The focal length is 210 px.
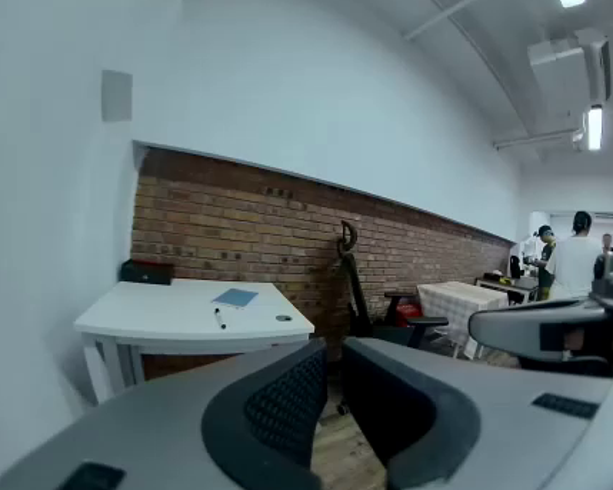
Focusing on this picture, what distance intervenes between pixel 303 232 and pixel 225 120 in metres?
0.79

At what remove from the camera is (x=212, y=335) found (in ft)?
2.13

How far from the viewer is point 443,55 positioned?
5.031 ft

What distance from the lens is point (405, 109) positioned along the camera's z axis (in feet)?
4.89

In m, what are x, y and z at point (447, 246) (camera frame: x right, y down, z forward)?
(1.579, 0.030, 2.127)

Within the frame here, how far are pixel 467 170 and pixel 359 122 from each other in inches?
64.52

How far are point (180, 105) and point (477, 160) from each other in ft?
10.02

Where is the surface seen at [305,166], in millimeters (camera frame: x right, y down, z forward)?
(-13, -452, 1196)

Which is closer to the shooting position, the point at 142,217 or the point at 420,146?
the point at 142,217

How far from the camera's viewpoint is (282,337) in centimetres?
75.2

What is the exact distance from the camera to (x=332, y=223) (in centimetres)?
148.0

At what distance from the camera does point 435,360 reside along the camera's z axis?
67 millimetres

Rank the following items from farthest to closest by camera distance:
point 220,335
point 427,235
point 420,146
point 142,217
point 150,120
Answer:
point 427,235 → point 420,146 → point 142,217 → point 150,120 → point 220,335

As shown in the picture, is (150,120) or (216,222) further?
(216,222)

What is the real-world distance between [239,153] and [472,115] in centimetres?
288.7

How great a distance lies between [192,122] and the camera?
0.92 m

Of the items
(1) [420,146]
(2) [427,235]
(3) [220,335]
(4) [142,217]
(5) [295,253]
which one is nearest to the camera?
(3) [220,335]

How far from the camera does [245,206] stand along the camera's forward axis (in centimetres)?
123.0

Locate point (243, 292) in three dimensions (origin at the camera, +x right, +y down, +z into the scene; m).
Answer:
(-0.316, 0.237, 1.067)

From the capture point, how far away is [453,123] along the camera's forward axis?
181.7 centimetres

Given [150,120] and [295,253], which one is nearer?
[150,120]

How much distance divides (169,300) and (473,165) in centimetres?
308.0

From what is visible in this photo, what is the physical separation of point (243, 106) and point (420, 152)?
4.758 feet
